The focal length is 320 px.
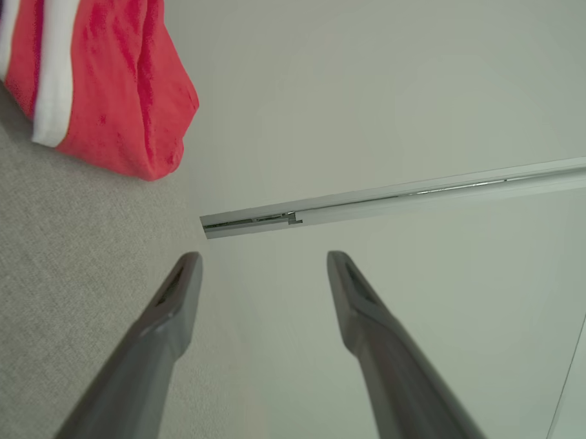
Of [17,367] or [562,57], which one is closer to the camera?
[17,367]

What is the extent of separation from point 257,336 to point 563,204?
2.827ft

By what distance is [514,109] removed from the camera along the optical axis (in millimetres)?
693

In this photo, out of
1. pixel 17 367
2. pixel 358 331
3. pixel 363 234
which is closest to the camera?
pixel 358 331

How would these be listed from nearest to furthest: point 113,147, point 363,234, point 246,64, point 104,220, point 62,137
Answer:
point 62,137
point 113,147
point 104,220
point 246,64
point 363,234

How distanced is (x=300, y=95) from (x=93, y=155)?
0.552 metres

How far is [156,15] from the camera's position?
0.722ft

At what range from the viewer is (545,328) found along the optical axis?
0.936 meters

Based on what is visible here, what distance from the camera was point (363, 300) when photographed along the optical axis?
8.2 centimetres

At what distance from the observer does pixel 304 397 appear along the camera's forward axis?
1054 mm

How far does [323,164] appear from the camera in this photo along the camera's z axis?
733 mm

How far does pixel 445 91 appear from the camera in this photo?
67.6 cm

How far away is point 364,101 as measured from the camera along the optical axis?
679mm

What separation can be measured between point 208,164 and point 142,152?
531 mm

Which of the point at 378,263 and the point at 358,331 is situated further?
the point at 378,263

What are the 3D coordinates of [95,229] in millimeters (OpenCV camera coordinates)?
(-129, 6, 196)

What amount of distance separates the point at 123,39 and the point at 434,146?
0.680 metres

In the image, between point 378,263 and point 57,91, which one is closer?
point 57,91

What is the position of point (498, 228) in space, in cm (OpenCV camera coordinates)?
(50.1, 2.3, 79.8)

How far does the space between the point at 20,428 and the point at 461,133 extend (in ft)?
2.666

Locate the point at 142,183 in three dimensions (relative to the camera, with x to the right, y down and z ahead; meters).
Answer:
(-0.133, -0.032, 0.273)

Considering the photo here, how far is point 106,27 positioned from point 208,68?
1.707ft

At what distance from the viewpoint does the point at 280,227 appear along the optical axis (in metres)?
0.785
